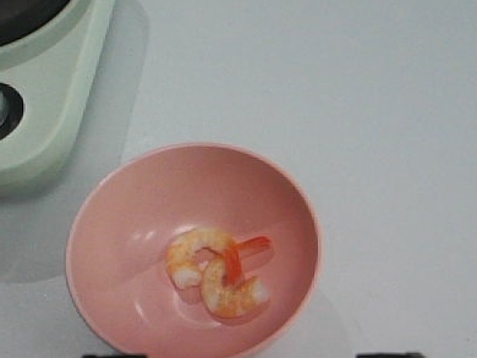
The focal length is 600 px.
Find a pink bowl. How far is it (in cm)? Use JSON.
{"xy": [175, 189], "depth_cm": 36.3}
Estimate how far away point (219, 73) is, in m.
0.457
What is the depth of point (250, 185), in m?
0.358
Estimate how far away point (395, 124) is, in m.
0.430
